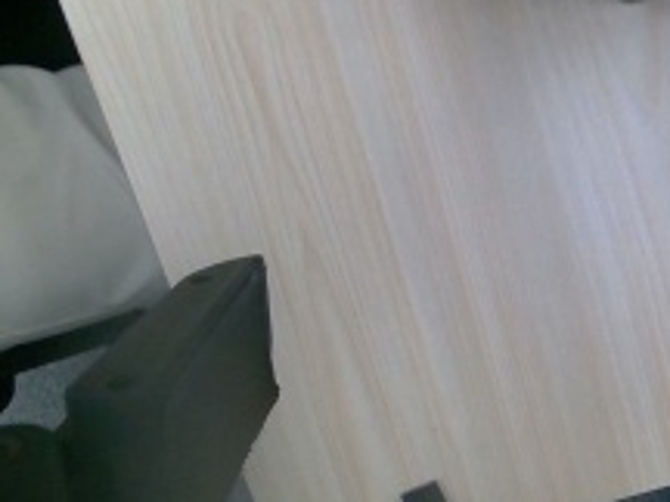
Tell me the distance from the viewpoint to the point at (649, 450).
12.8 in
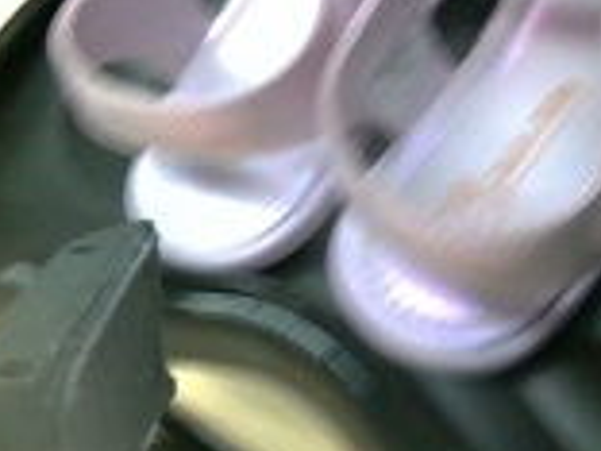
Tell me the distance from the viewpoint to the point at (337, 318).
6.8 in
